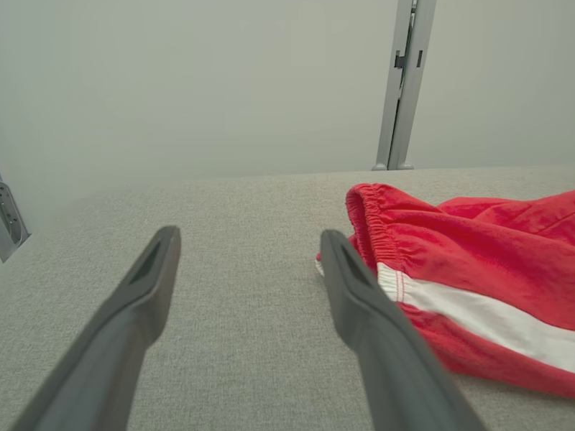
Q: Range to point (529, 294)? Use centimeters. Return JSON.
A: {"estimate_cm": 26.0}
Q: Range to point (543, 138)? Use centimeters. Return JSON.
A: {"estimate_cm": 95.0}
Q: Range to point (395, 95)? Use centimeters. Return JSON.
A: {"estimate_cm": 85.8}
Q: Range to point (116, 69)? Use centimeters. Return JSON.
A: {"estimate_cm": 74.1}
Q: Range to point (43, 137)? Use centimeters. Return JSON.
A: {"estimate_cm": 78.4}
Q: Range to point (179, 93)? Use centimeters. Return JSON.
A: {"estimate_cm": 78.5}
